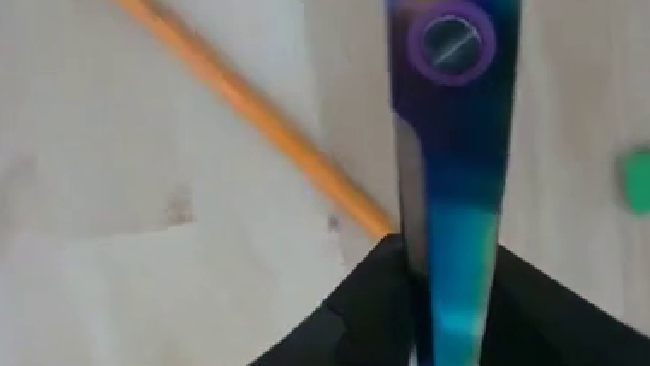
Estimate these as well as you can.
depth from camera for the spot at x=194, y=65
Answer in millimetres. 170mm
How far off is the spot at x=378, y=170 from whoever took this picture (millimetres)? 173mm
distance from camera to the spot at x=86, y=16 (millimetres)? 173mm
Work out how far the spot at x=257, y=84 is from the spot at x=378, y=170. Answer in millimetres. 45mm
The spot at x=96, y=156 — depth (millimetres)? 182mm
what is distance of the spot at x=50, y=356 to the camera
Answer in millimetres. 201mm
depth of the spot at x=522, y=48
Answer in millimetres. 160mm
